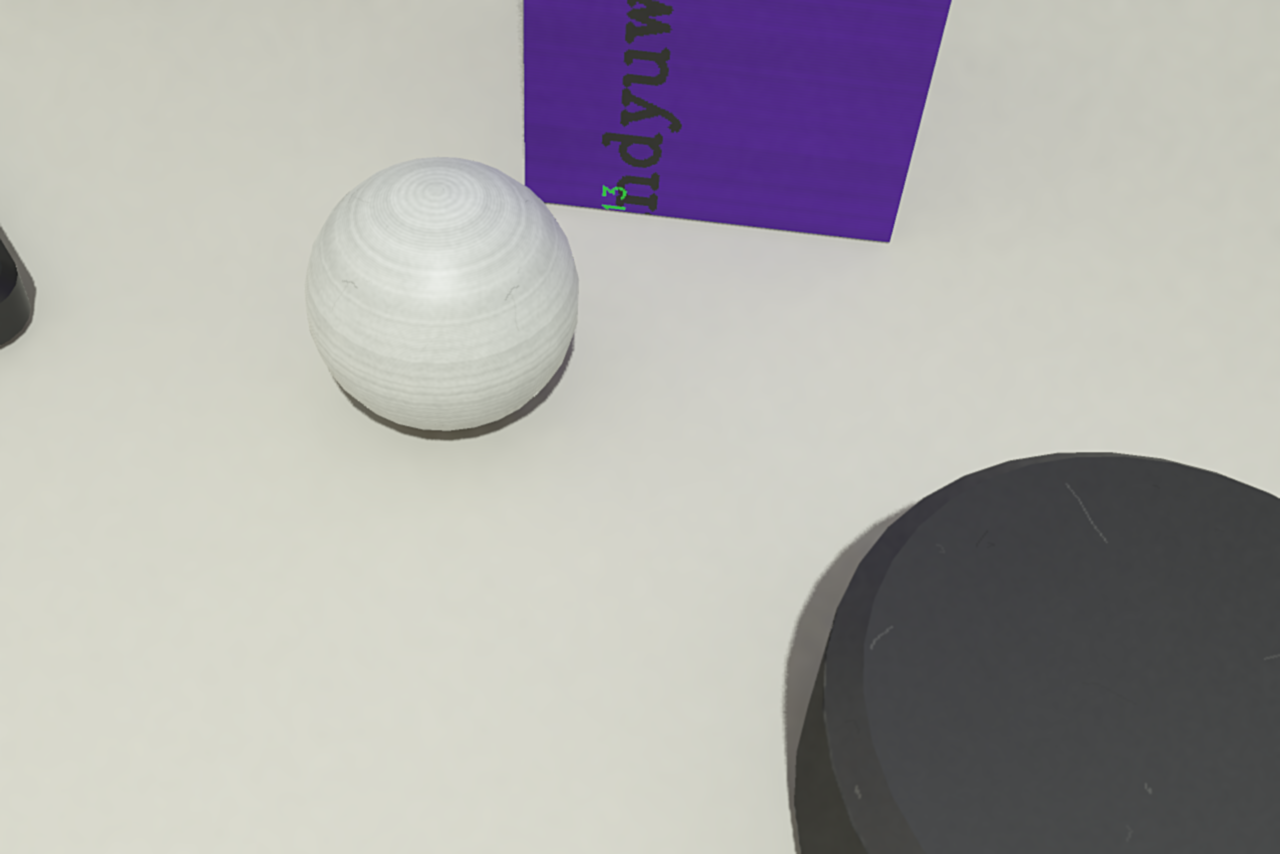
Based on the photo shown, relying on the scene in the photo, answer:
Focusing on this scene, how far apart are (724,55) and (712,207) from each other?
34 mm

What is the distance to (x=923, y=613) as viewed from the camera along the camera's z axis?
0.591 feet

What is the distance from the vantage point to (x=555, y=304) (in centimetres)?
21.9

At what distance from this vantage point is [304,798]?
0.647 ft

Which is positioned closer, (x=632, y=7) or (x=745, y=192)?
(x=632, y=7)

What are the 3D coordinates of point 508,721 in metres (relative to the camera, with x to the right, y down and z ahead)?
(-0.019, 0.042, 0.206)

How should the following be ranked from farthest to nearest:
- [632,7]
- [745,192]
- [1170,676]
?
1. [745,192]
2. [632,7]
3. [1170,676]

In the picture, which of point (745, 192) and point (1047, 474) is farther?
point (745, 192)

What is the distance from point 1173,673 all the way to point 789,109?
0.396 feet

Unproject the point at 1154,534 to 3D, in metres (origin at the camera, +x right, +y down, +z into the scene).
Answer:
(0.067, 0.014, 0.190)

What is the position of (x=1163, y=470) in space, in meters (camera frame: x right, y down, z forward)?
(0.071, 0.006, 0.197)

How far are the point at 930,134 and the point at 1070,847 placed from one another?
17.2 centimetres

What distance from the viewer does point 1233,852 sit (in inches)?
6.39

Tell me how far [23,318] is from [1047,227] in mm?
187

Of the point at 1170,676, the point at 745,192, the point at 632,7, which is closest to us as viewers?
the point at 1170,676

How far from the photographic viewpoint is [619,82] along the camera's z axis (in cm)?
25.2

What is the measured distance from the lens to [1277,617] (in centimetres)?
18.3

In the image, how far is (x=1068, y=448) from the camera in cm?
24.5

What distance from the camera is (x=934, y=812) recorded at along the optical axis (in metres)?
0.163

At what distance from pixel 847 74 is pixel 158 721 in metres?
0.150

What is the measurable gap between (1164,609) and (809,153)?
11.1cm

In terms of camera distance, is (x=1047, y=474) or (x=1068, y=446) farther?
(x=1068, y=446)

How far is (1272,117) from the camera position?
0.306m
